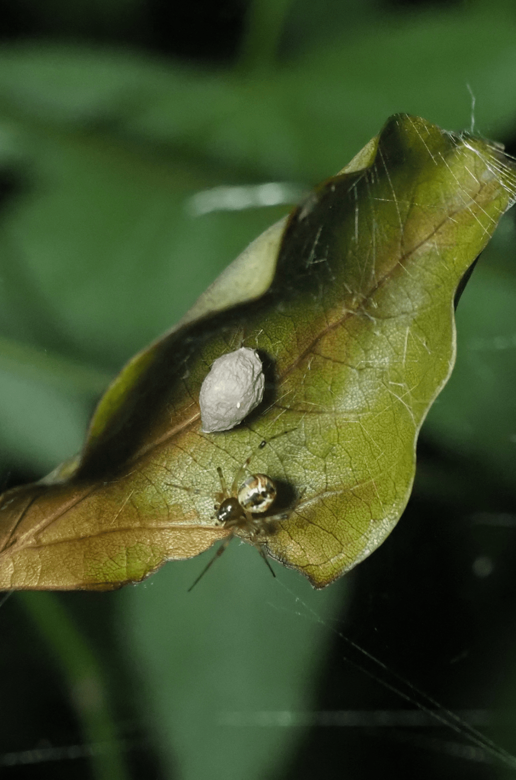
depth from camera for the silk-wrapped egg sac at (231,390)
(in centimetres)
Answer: approx. 5.9 cm
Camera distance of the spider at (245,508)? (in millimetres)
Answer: approx. 65 mm
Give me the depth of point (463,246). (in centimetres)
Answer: approx. 6.1 cm
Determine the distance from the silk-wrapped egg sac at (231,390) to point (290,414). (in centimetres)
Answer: approx. 0.7 cm
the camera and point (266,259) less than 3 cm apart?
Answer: no
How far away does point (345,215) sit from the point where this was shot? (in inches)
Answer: approx. 2.4 in
